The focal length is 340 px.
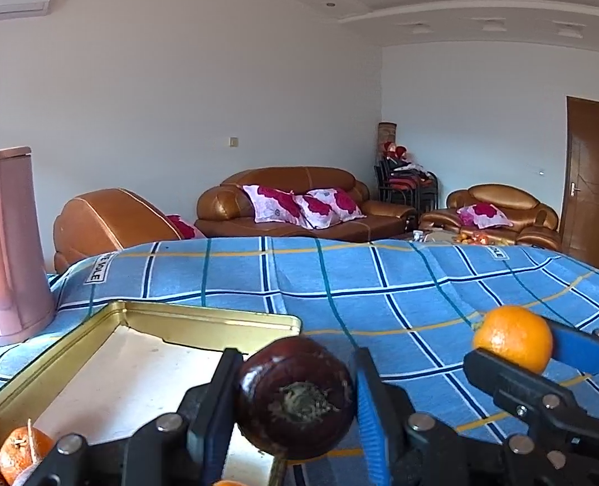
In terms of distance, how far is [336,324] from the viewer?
0.367 metres

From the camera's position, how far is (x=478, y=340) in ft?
0.430

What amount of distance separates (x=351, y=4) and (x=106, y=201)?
3.495 metres

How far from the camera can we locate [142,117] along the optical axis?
227.4 cm

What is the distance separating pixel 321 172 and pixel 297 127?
0.552 metres

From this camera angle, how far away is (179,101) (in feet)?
8.100

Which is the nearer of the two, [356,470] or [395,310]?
[356,470]

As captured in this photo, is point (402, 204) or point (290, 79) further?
point (402, 204)

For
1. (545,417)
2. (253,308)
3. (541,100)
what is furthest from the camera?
(541,100)

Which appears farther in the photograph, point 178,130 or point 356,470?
point 178,130

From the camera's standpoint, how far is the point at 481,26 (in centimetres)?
302.2

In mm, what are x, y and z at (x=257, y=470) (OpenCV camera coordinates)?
(-26, 138, 174)

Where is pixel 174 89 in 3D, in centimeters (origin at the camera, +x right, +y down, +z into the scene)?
(-98.7, -125.1, 241.2)

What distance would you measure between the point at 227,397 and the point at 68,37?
2.719m

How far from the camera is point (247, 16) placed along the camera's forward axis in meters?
2.702

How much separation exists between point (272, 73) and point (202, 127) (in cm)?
96.5

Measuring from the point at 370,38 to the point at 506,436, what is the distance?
4.906 meters

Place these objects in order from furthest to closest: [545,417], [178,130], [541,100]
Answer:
[541,100]
[178,130]
[545,417]

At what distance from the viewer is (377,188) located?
443.4 cm

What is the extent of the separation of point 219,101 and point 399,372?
9.533ft

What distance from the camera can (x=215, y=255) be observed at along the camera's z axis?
45.5cm

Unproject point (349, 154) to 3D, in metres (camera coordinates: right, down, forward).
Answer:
(0.610, -1.099, 4.090)

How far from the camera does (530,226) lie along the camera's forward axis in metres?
2.976
